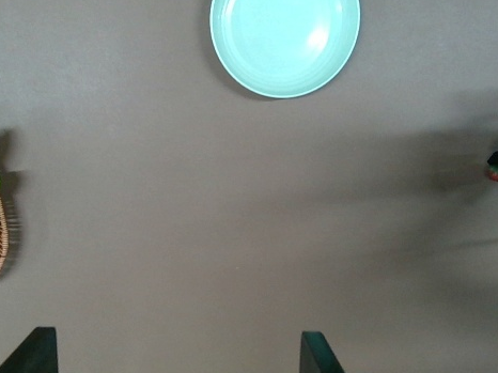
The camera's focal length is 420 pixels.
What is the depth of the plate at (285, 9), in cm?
55.7
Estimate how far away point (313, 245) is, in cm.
64.0
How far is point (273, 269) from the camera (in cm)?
64.7
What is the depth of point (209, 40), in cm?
56.7
